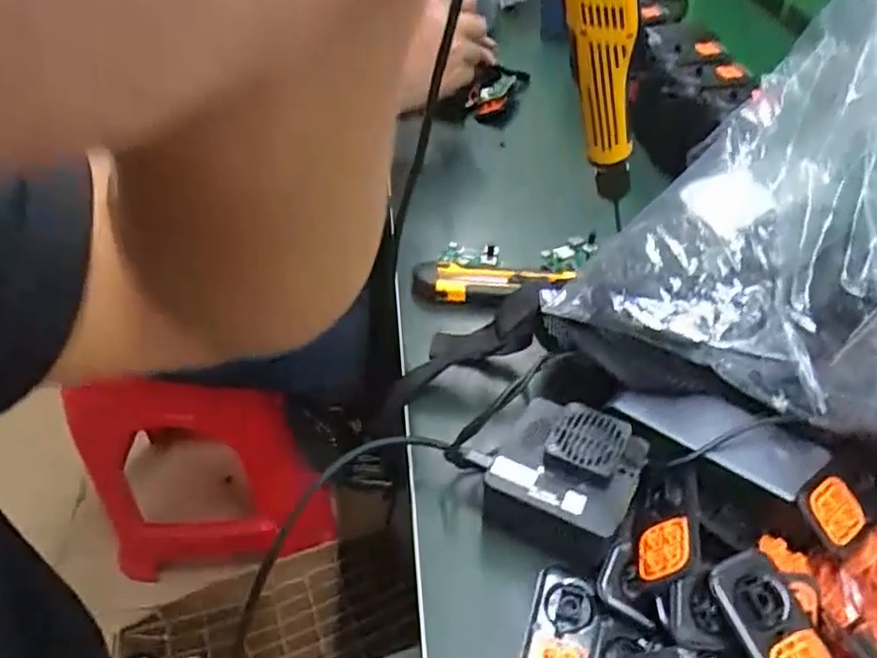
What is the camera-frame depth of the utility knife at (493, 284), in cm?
54.0
